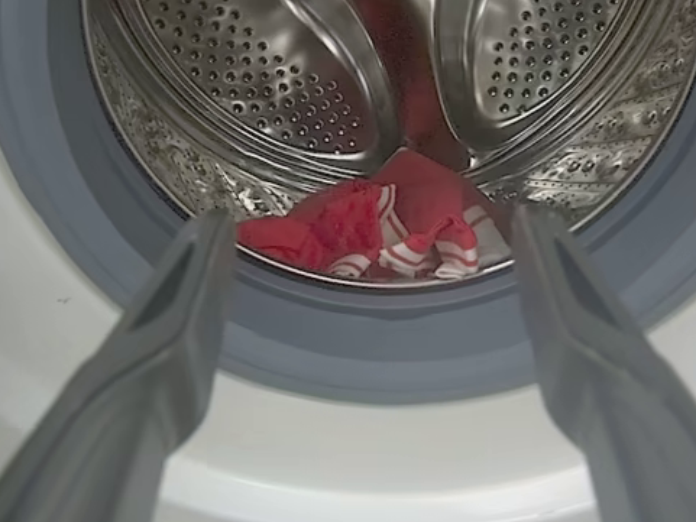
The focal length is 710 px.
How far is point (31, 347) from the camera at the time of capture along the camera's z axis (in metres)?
0.369

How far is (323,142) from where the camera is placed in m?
0.743

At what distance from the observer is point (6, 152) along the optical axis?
0.305 metres

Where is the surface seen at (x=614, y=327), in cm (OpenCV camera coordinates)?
(3.0, 0.8, 8.1)

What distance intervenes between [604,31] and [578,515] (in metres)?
0.461

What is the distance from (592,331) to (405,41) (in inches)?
24.28

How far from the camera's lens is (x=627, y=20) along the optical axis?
64.6 cm

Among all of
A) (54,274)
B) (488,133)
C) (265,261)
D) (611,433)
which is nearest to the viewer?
(611,433)

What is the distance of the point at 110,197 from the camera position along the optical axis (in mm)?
341

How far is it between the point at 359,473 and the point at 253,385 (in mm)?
85

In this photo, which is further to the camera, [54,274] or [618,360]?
[54,274]

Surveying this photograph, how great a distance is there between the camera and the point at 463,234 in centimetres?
43.7

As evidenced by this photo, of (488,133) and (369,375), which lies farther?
(488,133)

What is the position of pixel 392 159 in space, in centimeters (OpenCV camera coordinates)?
(4.4, -10.1, 70.7)

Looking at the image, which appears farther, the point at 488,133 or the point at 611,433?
the point at 488,133

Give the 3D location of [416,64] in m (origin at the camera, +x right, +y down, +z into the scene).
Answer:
(0.065, -0.189, 0.672)

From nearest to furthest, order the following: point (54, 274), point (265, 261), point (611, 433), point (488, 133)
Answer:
point (611, 433), point (54, 274), point (265, 261), point (488, 133)

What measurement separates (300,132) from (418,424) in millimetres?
416

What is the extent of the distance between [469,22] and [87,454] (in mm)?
640

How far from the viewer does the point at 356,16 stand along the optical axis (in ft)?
2.107

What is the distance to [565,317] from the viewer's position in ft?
0.273

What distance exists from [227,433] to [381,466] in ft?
0.286

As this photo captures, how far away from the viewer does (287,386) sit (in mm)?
379
